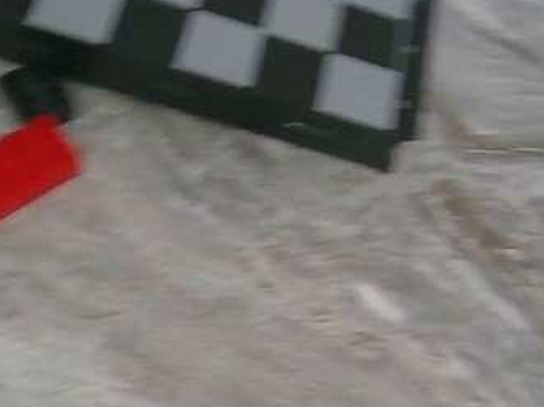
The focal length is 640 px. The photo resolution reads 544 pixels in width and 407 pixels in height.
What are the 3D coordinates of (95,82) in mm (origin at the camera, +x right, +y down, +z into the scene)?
(-101, -69, 370)

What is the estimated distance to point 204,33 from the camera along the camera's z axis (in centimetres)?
36.1

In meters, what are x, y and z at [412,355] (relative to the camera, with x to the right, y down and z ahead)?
(0.078, 0.084, 0.349)

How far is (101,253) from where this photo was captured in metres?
0.34

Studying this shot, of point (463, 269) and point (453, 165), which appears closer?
point (463, 269)

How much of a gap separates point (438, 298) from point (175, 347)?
0.15 metres

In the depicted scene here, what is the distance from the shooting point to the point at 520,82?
45.4cm

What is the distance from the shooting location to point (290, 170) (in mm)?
383

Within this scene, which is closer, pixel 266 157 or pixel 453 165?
pixel 266 157

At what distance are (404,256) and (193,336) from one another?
133mm

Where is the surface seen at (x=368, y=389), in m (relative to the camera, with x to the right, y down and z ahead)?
(0.052, 0.100, 0.335)

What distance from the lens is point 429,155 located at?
1.346ft

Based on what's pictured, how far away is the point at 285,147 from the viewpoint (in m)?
0.39

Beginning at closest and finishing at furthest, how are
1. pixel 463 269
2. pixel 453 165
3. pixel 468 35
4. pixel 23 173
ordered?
pixel 23 173
pixel 463 269
pixel 453 165
pixel 468 35

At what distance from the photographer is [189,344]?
32.4cm

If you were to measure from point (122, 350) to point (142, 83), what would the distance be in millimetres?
149

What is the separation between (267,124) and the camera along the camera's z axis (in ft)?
1.23

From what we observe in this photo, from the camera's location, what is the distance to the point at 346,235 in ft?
1.22

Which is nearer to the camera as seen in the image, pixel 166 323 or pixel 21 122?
pixel 166 323

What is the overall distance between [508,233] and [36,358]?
0.28 metres

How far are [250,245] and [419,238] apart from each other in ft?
0.34

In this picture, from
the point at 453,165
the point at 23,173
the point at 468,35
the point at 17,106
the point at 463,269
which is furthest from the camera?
the point at 468,35

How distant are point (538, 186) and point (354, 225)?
0.13 metres
